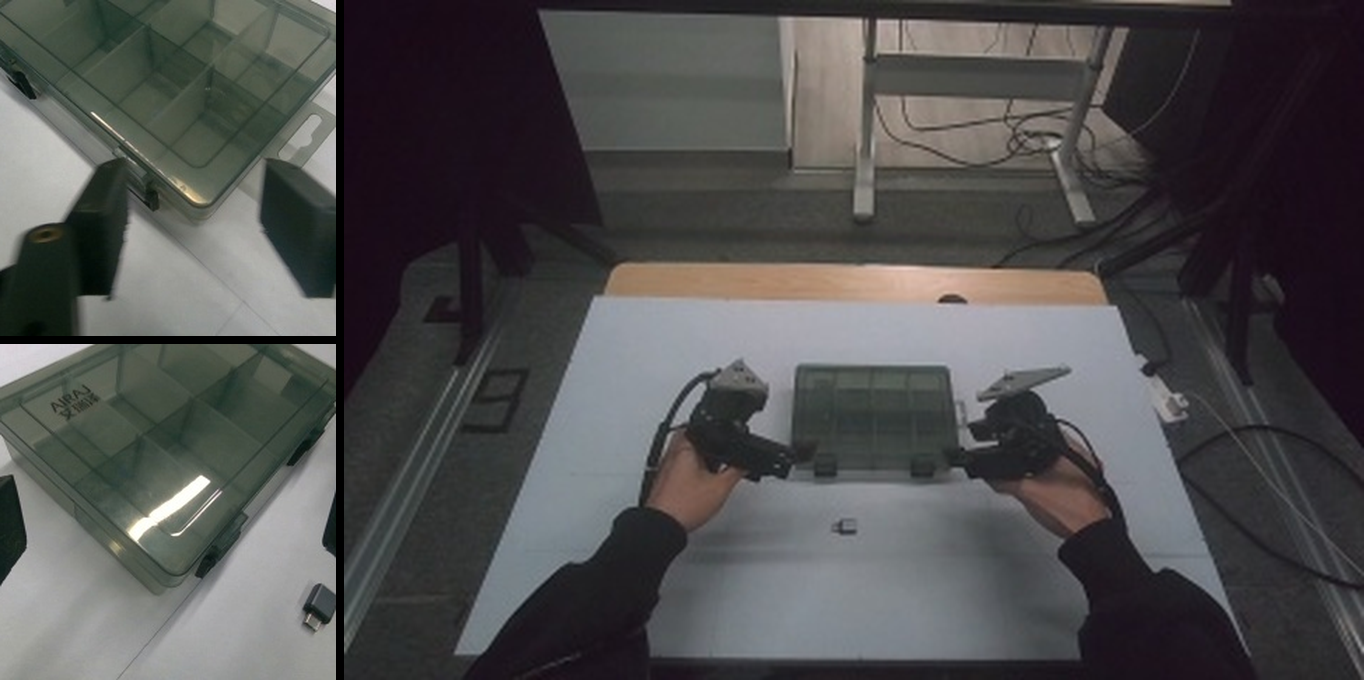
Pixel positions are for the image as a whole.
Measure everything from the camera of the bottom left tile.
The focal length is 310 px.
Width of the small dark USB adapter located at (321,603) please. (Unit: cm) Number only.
1.7
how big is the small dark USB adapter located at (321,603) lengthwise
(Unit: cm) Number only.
2.5
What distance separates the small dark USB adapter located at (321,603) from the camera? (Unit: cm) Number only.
17.2
